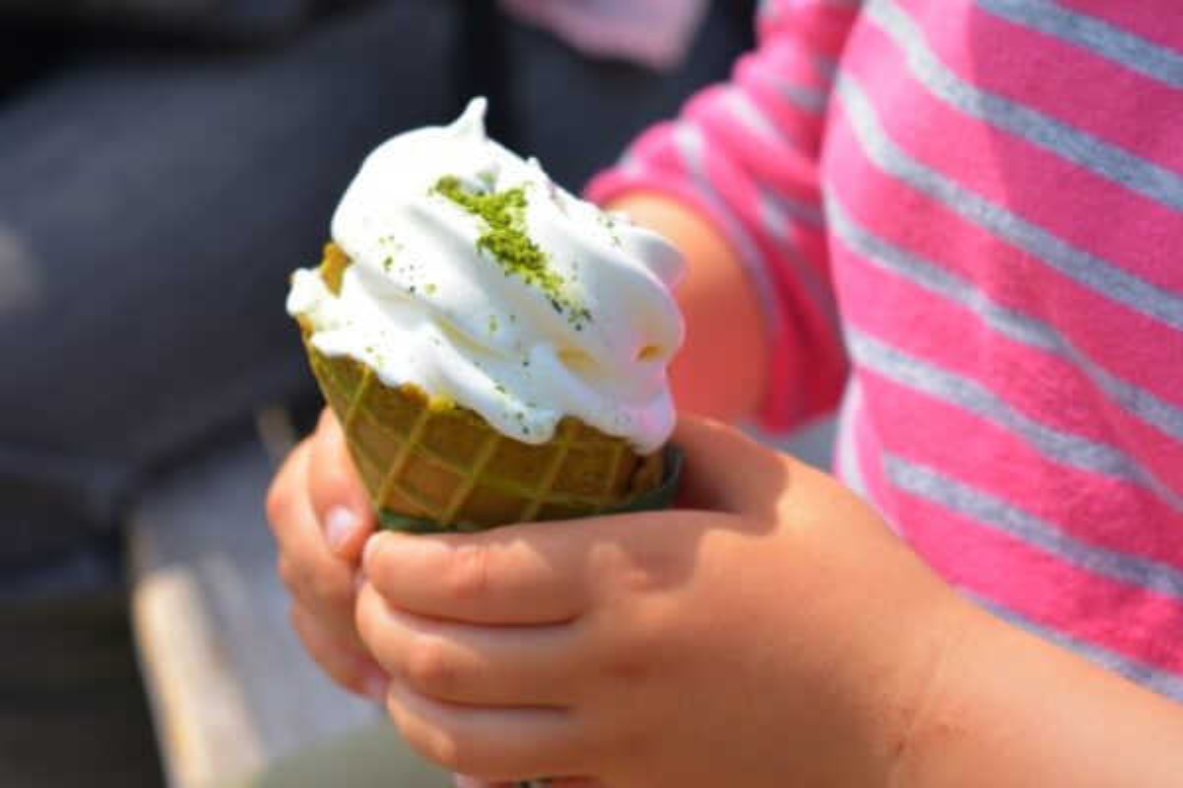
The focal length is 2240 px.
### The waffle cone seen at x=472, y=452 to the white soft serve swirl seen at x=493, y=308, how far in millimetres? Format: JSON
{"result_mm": 26}

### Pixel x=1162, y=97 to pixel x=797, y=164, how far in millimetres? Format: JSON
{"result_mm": 134}

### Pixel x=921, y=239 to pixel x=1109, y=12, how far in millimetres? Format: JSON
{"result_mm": 60}

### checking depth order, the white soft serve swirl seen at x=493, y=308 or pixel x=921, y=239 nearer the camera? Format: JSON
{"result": "white soft serve swirl seen at x=493, y=308"}

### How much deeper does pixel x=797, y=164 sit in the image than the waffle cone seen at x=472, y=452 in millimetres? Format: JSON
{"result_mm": 138}

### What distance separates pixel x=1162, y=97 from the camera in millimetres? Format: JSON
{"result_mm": 397}

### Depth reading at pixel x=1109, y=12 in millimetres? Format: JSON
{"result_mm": 405}

